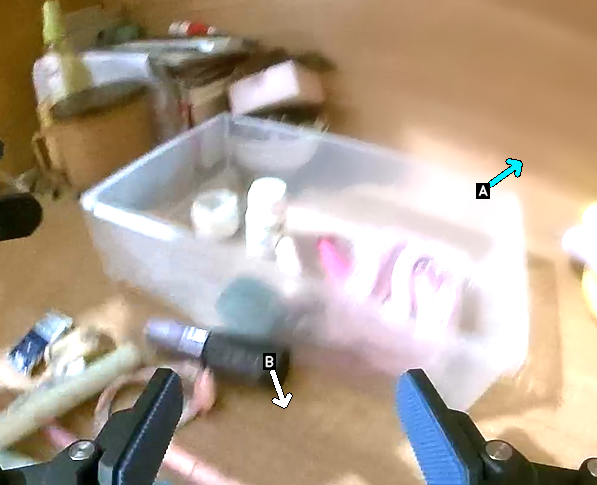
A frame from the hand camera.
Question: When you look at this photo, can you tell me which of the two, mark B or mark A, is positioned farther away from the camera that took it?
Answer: mark A

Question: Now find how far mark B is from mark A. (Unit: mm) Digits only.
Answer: 317

